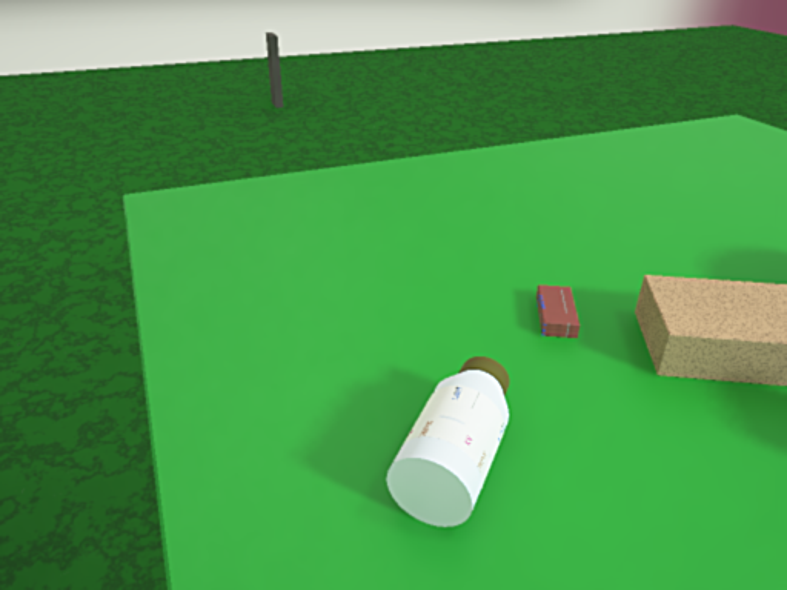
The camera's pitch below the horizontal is 32 deg.
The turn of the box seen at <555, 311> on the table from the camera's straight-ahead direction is 6 deg.
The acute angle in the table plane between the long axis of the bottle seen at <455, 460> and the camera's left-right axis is 67 deg.
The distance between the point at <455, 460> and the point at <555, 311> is 7.8 inches.
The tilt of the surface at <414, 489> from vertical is 0 deg.
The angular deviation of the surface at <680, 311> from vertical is 90 deg.
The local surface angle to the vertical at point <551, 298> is 90 deg.
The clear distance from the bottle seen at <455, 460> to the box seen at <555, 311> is 3.5 inches.
